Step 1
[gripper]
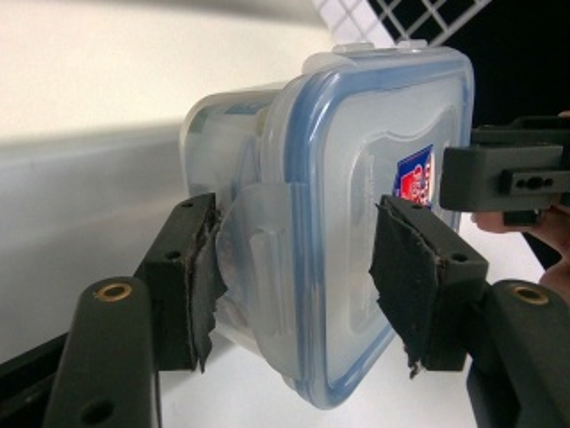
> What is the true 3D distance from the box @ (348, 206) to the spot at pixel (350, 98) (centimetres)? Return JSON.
{"estimate_cm": 2.6}
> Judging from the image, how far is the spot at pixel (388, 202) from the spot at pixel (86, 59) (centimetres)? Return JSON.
{"estimate_cm": 15.7}
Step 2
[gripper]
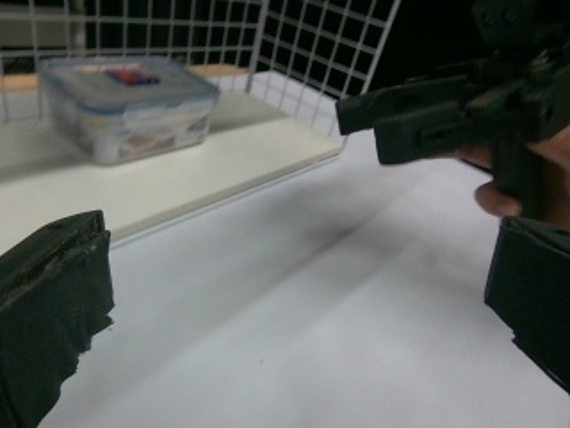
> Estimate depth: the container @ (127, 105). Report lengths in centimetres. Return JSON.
{"estimate_cm": 26.2}
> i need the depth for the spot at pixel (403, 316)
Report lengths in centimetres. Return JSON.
{"estimate_cm": 26.1}
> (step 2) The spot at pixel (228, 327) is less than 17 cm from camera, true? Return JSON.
{"estimate": false}
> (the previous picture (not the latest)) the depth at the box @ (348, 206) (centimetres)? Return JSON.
{"estimate_cm": 9.9}
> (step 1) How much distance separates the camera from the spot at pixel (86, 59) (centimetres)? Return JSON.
{"estimate_cm": 17.5}
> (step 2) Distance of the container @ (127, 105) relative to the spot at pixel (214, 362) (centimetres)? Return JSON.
{"estimate_cm": 18.0}
